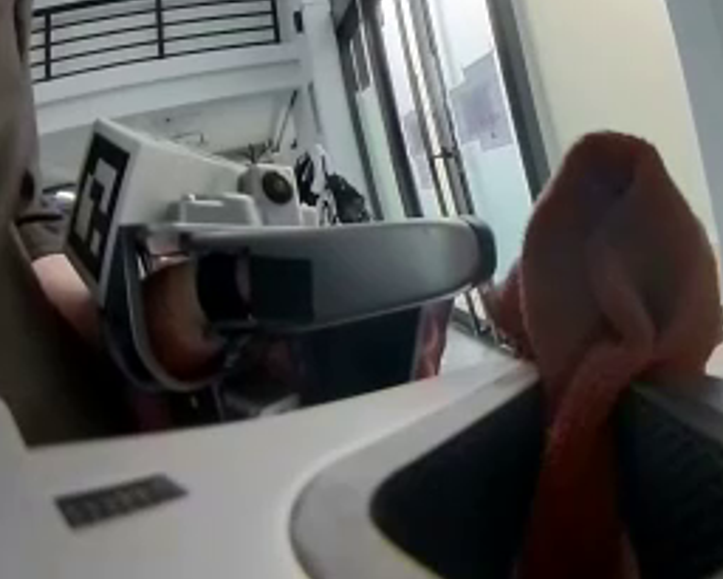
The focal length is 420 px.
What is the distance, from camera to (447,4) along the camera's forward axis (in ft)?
5.907

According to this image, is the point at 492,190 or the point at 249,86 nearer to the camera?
the point at 492,190

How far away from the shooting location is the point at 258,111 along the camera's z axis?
502.8 cm

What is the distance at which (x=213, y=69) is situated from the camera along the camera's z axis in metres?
4.620

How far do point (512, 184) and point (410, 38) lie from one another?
114.8 centimetres

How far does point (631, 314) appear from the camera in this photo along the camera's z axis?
3.38 inches

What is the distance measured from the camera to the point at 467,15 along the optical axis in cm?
165.1

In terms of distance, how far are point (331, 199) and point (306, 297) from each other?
3.525 metres

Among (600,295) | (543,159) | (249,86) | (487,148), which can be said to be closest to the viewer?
(600,295)

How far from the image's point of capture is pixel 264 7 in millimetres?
4601

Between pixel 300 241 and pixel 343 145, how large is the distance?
12.574 ft

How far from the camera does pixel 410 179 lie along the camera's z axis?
2856 millimetres

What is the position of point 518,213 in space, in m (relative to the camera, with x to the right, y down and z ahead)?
(0.661, -0.314, 1.771)

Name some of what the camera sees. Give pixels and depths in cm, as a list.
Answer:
- cloth [588,362]: 9.2 cm

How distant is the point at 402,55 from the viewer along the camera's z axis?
7.688 feet

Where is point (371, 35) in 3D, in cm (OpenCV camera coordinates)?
(-5.1, -174.2, 277.4)

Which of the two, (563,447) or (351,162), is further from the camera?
(351,162)

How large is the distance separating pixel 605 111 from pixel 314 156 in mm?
2808
